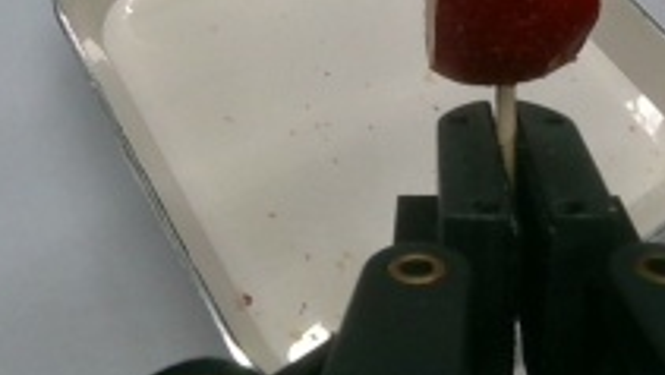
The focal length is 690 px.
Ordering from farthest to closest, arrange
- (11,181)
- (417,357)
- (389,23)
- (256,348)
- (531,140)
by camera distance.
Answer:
(389,23) → (11,181) → (256,348) → (531,140) → (417,357)

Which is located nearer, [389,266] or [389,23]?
[389,266]

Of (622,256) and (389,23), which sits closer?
(622,256)

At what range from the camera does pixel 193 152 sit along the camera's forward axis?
179mm

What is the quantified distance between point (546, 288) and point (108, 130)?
13.7 centimetres

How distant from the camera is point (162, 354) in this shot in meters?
0.157

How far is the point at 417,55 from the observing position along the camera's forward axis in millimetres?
200

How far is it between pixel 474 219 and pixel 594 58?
0.153 meters

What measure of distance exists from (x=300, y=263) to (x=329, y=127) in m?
0.039

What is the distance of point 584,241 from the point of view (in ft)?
0.237

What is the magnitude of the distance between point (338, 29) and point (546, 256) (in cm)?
14.1

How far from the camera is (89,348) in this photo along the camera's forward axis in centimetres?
15.7

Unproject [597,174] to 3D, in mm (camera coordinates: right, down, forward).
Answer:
(32, -1, 80)

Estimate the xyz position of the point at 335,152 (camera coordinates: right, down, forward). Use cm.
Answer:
(0.1, -0.9, 18.1)

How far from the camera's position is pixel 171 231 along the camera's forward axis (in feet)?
0.496

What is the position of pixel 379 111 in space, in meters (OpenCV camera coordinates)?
(0.014, -0.021, 0.188)

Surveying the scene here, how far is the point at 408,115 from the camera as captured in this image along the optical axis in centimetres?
18.9

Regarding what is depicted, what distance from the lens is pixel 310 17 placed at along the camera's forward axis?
0.667 feet

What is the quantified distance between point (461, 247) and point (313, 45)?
0.132 metres

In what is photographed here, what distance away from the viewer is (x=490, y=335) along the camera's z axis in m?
0.078

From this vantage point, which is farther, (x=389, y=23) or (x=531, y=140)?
(x=389, y=23)

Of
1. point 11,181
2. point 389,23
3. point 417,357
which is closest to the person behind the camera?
point 417,357

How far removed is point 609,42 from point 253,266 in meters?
0.130
